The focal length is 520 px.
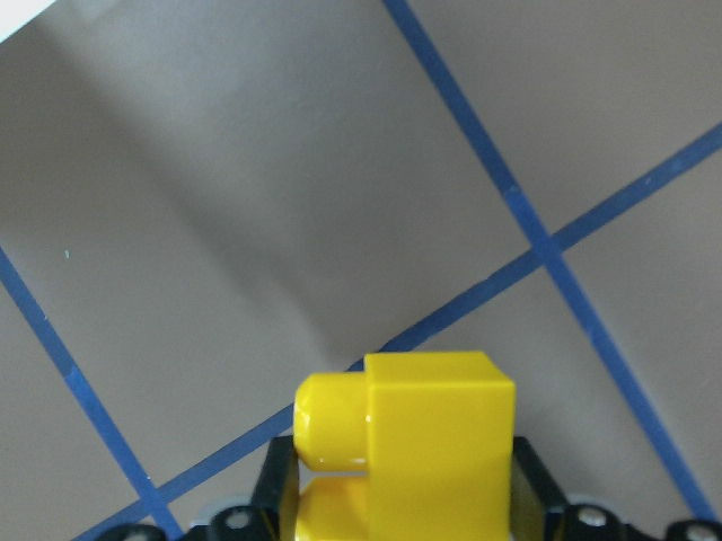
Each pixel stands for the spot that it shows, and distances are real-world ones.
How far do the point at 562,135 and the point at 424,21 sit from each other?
87 millimetres

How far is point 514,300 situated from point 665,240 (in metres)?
0.08

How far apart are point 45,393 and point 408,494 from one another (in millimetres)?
225

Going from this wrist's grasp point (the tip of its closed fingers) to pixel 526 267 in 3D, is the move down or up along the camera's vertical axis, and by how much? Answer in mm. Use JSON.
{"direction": "up", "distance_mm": 60}

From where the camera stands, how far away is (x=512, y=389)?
0.440 feet

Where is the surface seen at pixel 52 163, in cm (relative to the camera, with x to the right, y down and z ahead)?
(-15.9, -5.5, 26.6)

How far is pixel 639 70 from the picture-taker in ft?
0.83

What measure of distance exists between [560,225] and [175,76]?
0.20 metres

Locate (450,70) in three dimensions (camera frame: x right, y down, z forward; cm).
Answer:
(4.2, -9.9, 25.6)

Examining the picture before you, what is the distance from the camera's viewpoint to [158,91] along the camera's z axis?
262 mm

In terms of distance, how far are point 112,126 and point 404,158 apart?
0.486 feet

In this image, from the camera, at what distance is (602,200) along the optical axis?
257mm

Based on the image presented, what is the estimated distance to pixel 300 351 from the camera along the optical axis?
0.27m

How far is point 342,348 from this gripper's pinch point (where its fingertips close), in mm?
110

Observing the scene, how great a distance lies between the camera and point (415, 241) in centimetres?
26.2

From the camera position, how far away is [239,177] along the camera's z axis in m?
0.26

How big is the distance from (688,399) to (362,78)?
0.23 metres

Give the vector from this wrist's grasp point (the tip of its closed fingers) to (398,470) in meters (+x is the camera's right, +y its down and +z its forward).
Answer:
(-0.004, -0.007, -0.026)

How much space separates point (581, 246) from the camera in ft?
0.85

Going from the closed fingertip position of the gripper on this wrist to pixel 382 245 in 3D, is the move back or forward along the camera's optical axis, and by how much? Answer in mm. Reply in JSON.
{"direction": "forward", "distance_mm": 102}

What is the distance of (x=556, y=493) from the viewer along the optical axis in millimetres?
121

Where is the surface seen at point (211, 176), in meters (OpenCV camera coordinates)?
(-0.077, -0.049, 0.263)
